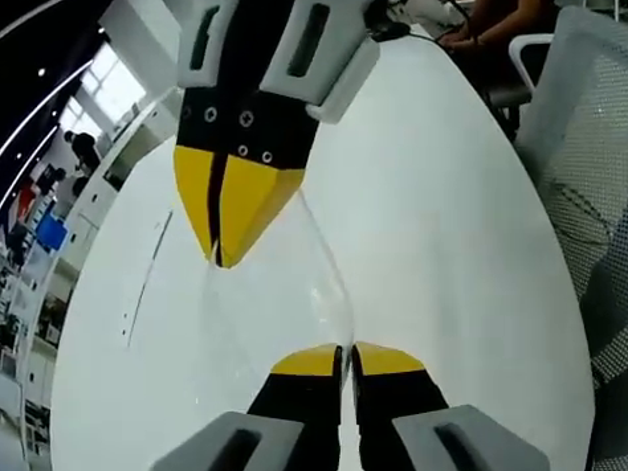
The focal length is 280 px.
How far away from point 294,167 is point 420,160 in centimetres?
23.7

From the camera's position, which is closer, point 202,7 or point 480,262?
point 202,7

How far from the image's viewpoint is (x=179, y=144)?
0.330 feet

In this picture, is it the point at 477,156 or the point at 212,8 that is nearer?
the point at 212,8

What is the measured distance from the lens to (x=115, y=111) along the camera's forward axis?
418.3 cm

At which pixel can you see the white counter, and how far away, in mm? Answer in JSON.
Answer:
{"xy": [440, 240], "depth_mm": 227}

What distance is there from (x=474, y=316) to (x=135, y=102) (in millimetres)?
5798

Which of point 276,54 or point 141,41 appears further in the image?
point 141,41

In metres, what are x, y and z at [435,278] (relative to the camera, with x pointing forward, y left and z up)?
(0.212, -0.098, -0.037)

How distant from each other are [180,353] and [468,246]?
34.4 cm

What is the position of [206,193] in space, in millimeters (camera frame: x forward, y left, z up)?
(103, 43, 16)

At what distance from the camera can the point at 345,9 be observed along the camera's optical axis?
0.07m

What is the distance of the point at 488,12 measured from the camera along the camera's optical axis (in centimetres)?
54.7

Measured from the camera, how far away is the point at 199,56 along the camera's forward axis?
88 millimetres

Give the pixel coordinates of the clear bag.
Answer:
(288, 293)

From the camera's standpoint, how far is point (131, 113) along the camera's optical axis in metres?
4.13

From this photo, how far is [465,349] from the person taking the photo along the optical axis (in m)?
0.17

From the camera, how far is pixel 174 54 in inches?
123.04

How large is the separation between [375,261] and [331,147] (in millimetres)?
196
